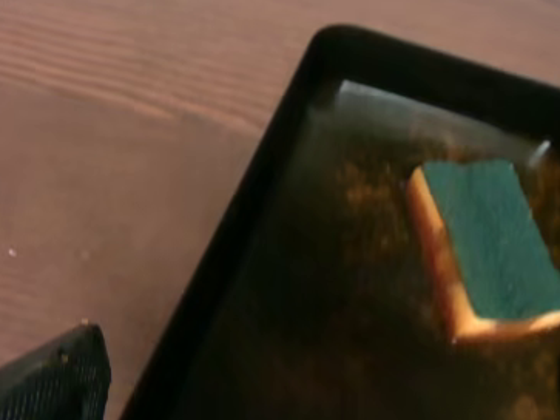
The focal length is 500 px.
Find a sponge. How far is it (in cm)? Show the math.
Location: (505, 297)
Edges: (466, 166), (516, 336)
Size in pixels = sqrt((516 - 466)^2 + (336 - 166)^2) = 177 px
Actual size ≈ 8.7 cm
Distance from the camera = focal length * actual size / size in pixels = 500 * 8.7 / 177 = 24.6 cm
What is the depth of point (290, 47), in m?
0.357
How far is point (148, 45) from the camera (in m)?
0.334
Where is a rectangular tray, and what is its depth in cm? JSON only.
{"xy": [309, 363], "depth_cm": 22.0}
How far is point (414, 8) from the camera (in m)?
0.411
